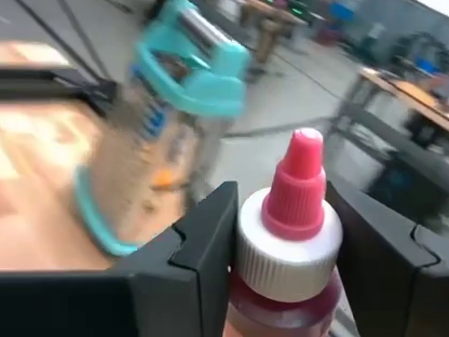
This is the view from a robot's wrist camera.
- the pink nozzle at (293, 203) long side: 0.026 m
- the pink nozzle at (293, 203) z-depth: 0.080 m
